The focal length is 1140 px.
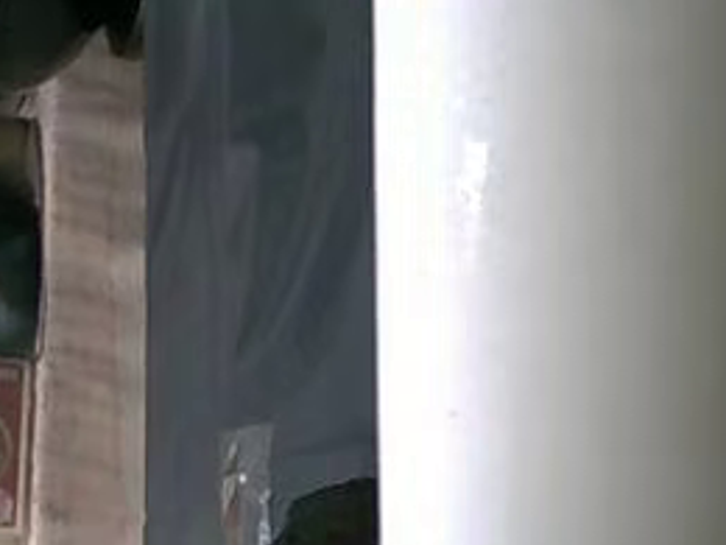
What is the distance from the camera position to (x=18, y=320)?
103.1 centimetres

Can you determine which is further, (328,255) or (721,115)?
(328,255)

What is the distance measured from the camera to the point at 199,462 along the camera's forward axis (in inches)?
21.10

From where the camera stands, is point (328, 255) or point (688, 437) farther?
point (328, 255)

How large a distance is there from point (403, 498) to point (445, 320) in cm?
1.1

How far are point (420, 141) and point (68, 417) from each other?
989 mm

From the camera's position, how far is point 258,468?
45.4 cm

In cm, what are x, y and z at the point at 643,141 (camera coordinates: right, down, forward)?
(1.4, -0.7, 5.8)

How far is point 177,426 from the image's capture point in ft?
1.904

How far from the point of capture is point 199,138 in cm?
57.4

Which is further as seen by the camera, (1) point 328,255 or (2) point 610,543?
(1) point 328,255

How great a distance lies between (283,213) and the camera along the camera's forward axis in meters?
0.448

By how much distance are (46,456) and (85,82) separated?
0.325m

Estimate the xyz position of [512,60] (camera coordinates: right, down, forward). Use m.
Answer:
(0.008, -0.011, 0.062)

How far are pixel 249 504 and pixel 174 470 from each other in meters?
0.129

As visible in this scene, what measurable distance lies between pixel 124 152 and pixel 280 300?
0.652 m

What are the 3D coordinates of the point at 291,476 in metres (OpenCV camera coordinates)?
(-0.026, 0.075, 0.418)

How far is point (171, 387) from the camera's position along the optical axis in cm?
59.8

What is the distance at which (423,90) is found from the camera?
0.216ft

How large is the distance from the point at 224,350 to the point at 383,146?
444 mm

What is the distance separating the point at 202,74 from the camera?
580 millimetres
